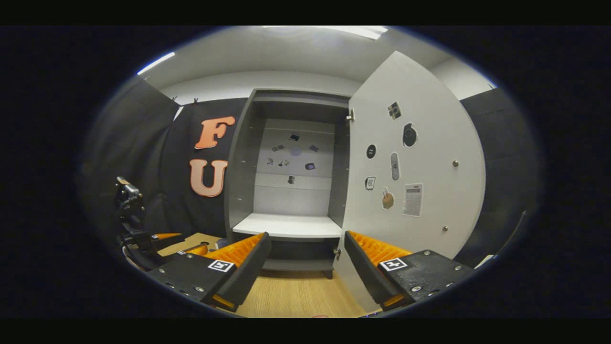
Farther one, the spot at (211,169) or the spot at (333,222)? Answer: spot at (211,169)
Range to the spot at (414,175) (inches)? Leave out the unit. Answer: 7
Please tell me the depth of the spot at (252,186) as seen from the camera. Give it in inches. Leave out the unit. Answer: 27
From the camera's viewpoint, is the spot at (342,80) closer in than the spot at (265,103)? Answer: no
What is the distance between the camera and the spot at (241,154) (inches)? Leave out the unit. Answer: 19
